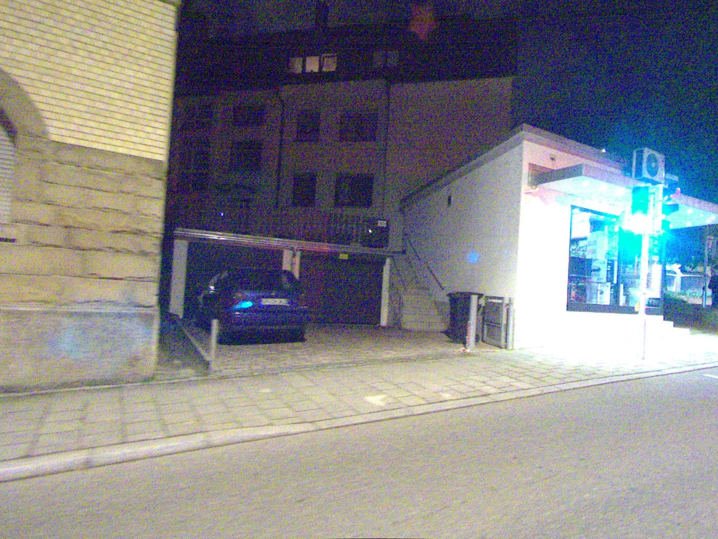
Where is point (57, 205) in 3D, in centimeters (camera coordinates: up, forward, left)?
(69, 517, 340)

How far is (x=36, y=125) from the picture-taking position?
5.06 m

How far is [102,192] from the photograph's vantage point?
535 centimetres

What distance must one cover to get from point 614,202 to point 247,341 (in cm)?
869

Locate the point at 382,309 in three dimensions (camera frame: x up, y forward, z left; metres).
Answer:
(-1.19, 13.71, -0.75)

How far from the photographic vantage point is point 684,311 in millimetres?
17713

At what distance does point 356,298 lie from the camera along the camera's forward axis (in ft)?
44.1

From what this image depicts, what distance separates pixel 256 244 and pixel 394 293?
4.17 meters

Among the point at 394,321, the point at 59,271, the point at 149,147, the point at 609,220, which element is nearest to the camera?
the point at 59,271

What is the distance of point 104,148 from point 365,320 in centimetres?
944

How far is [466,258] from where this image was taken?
1083 centimetres

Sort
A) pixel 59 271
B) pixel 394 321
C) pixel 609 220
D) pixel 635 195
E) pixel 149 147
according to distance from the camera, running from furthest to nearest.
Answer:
1. pixel 394 321
2. pixel 609 220
3. pixel 635 195
4. pixel 149 147
5. pixel 59 271

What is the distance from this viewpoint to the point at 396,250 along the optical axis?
16.0m

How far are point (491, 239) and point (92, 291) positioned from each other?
7521 mm

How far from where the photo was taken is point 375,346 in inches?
318

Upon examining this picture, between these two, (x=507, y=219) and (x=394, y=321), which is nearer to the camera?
(x=507, y=219)

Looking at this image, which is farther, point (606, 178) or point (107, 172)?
point (606, 178)

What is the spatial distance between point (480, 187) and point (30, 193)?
8.40 meters

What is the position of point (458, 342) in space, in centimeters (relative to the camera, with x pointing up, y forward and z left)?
(-139, 860, -197)

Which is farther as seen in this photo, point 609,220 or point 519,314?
point 609,220

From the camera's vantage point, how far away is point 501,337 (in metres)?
8.96

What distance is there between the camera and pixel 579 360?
7.40m

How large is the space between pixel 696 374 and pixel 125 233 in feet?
28.2
